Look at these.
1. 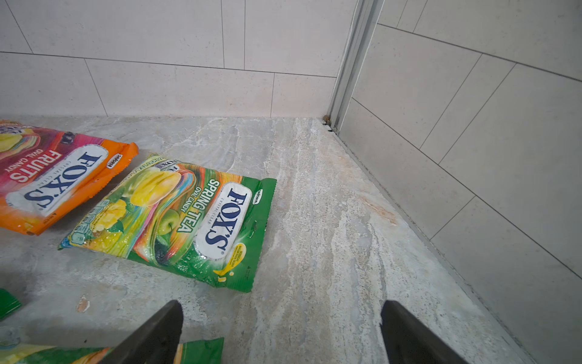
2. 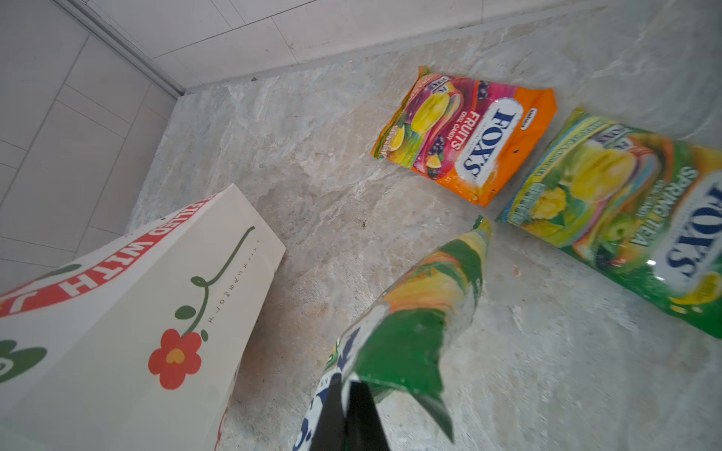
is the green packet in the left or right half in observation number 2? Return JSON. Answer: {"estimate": "right"}
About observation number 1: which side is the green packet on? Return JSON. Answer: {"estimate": "left"}
